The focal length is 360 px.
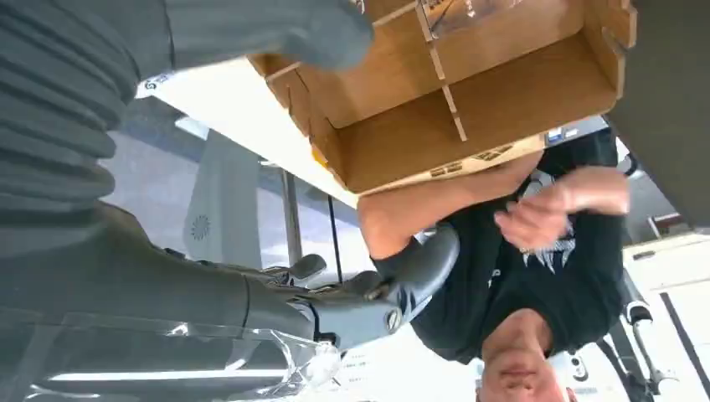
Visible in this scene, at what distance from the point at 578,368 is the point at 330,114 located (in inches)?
67.73

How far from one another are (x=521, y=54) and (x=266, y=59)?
0.175 metres

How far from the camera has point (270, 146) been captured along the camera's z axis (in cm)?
44.7

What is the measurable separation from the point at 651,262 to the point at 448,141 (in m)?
2.778

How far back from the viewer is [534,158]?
636 mm

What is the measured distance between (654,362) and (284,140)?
5.823 feet

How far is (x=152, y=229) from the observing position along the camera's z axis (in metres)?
2.536

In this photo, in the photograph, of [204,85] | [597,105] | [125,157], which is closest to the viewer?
[597,105]

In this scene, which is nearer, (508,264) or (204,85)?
(204,85)

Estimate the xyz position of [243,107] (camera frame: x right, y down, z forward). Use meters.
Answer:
(-0.116, -0.098, 0.371)

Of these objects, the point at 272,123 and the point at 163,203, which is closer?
the point at 272,123

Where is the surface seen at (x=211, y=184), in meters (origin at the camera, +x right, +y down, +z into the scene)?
(-0.516, -0.067, 1.293)

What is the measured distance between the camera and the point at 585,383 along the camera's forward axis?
1474 mm

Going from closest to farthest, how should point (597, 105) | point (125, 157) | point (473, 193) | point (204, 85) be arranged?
point (597, 105) < point (204, 85) < point (473, 193) < point (125, 157)

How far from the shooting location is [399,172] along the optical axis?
0.268 m

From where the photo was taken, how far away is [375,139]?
0.285 m

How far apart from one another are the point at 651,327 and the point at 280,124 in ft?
5.843

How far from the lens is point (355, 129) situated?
29.6 cm

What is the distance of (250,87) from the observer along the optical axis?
34.4cm

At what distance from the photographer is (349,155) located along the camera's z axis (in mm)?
291

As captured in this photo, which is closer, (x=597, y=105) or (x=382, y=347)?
(x=597, y=105)

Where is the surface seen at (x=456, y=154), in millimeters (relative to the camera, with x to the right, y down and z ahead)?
(71, -34, 254)

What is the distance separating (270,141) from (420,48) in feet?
0.791
